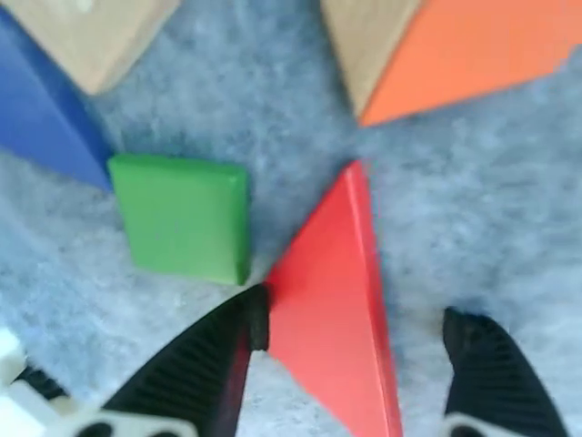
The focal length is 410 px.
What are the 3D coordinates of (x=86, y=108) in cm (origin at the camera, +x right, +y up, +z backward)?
(-5.5, 2.8, -10.6)

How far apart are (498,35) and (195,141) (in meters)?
0.068

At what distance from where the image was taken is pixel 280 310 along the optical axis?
0.411 feet

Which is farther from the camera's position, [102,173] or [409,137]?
[102,173]

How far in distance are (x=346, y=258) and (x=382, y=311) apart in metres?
0.021

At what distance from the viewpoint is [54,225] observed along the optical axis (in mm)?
143

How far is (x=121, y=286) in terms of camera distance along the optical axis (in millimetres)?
150

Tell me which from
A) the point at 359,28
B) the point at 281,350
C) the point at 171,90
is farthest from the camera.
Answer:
the point at 281,350

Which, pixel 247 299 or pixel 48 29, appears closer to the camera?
pixel 48 29

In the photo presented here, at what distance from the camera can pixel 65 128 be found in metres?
0.105

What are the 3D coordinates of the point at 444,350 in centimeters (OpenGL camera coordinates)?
(3.9, -3.6, -11.3)

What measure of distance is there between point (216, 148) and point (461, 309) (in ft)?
0.239

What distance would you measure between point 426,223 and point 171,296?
0.309 ft

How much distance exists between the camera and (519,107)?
7.5 centimetres

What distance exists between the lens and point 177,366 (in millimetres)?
88

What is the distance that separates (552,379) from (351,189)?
0.074m

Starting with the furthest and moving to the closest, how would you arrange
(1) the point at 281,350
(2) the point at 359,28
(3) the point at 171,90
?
(1) the point at 281,350
(3) the point at 171,90
(2) the point at 359,28

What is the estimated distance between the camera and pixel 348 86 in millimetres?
77

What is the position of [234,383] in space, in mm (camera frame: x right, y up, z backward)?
(-15, -37, -92)

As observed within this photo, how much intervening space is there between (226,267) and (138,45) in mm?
58

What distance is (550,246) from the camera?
8.7 centimetres

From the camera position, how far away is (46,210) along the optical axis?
0.139 metres

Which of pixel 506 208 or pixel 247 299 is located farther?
pixel 247 299
